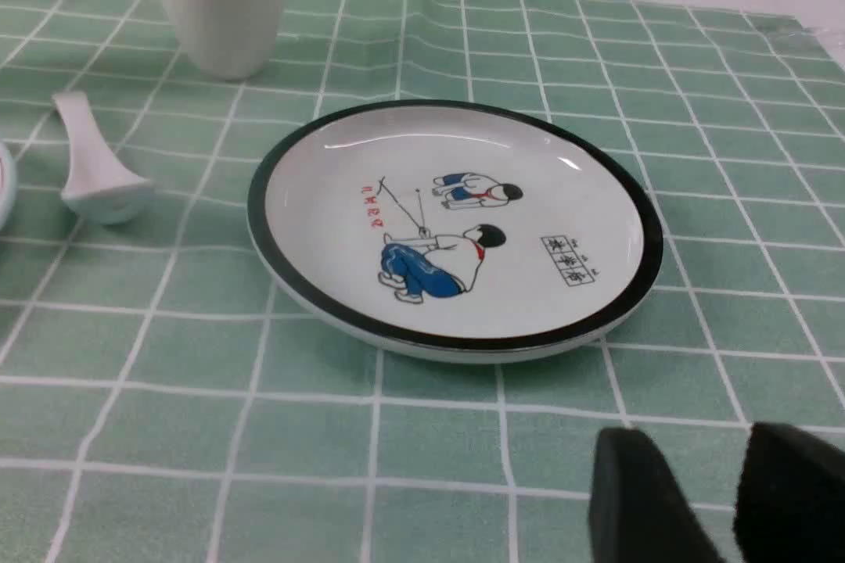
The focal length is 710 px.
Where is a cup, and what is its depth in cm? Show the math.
Pixel: (225, 28)
Opposite edges: (179, 39), (275, 39)
Apparent span = 275 - 179 = 96 px
Actual span ~ 5.6 cm
Distance from the camera = focal length * actual span / apparent span = 710 * 5.6 / 96 = 41.4 cm
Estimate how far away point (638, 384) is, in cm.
29.8
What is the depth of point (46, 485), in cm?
23.8
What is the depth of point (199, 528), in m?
0.233
